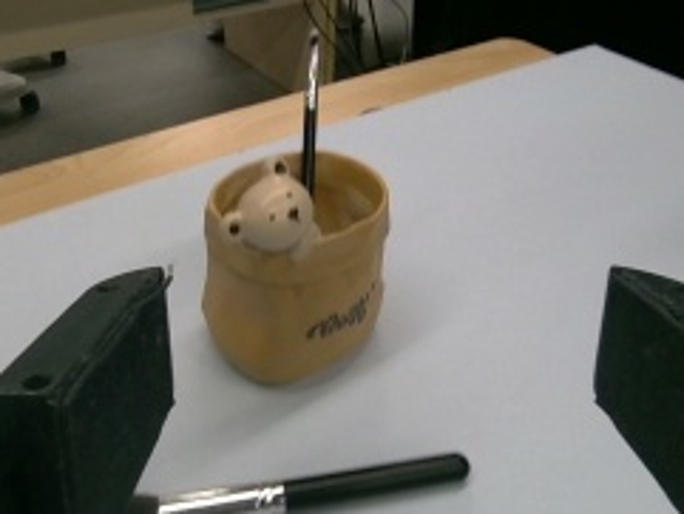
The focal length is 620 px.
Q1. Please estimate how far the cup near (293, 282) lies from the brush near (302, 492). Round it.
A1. About 8 cm apart.

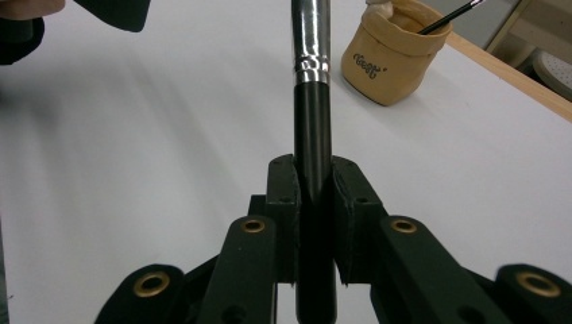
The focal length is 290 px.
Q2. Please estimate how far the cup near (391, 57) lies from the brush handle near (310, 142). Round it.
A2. About 22 cm apart.

